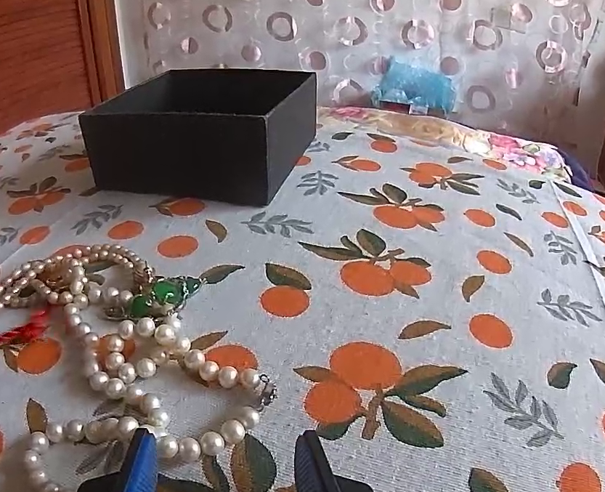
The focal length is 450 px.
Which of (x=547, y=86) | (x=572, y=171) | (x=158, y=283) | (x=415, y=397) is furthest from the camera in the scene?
(x=547, y=86)

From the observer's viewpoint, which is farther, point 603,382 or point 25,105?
point 25,105

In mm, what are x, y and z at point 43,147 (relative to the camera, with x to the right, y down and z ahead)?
(-245, -108, 380)

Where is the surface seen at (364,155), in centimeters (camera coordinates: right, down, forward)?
(4.8, -7.0, 33.9)

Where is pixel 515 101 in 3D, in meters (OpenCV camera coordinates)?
(1.010, -0.711, 1.867)

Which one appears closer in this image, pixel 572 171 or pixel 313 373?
pixel 313 373

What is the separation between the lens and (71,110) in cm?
121.8

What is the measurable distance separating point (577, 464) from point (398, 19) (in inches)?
83.37

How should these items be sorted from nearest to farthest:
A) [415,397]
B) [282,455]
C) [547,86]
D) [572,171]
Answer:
[282,455] < [415,397] < [572,171] < [547,86]

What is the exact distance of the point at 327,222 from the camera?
0.253m

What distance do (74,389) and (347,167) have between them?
9.29 inches

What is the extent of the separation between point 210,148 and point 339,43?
1.978 meters

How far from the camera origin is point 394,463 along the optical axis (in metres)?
0.131

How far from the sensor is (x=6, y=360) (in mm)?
157

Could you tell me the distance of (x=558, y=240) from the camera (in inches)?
10.15

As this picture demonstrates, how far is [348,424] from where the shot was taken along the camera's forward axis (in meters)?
0.143

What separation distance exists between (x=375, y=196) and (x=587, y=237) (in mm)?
154

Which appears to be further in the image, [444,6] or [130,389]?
[444,6]

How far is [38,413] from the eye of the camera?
0.136 metres

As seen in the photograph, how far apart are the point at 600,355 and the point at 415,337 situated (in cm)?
9.9

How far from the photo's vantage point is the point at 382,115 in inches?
55.77

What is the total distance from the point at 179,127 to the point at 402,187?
148 millimetres

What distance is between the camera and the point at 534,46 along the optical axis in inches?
67.31
